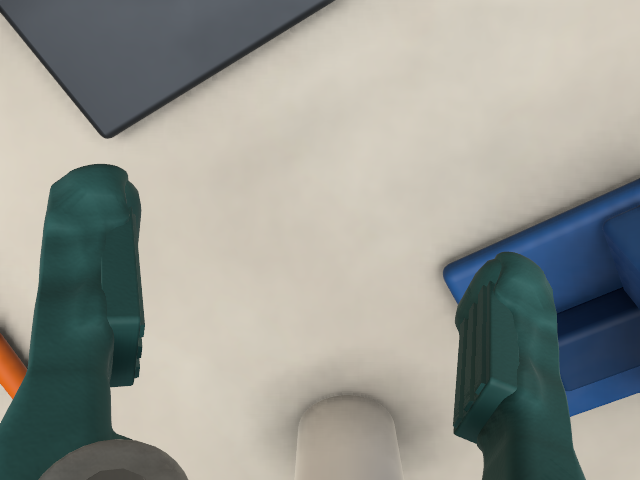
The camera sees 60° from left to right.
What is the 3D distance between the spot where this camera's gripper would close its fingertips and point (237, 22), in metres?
0.141

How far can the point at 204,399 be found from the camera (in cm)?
35.5

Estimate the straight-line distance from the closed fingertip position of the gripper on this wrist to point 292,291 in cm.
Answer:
19.0

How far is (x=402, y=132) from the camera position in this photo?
0.263 meters

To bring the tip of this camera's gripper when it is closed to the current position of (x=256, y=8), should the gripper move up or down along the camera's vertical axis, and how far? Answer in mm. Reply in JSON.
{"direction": "up", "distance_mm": 96}

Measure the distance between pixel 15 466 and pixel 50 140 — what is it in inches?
9.29

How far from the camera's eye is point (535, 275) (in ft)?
0.379

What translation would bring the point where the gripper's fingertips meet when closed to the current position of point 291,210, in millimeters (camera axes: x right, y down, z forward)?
(-13, -17, 162)

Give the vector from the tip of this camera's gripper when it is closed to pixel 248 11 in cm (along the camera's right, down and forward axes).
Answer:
(-2.7, -9.5, 10.1)

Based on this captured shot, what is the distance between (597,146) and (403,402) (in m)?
0.192

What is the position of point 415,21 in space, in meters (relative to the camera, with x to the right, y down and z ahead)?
(0.041, -0.094, 0.237)

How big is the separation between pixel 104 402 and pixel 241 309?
9.70 inches

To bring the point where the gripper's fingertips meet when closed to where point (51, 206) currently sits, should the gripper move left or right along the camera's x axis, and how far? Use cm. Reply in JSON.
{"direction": "left", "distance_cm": 4.5}

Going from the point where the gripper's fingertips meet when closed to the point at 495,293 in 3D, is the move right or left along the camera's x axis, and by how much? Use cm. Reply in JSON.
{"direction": "right", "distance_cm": 3.8}

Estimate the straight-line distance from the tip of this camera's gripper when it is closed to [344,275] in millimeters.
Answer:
184

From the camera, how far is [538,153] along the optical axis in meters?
0.268

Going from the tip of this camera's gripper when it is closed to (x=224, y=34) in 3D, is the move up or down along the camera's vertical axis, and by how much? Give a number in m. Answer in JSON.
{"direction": "up", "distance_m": 0.087}

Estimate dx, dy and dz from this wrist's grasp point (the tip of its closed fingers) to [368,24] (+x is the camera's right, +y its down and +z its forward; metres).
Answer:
(0.023, -0.095, 0.115)

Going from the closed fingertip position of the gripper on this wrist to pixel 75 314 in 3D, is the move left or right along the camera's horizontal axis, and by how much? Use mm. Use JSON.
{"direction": "left", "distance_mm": 34}

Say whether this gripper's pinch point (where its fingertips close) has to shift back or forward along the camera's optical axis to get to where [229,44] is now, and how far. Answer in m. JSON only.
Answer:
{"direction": "forward", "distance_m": 0.108}
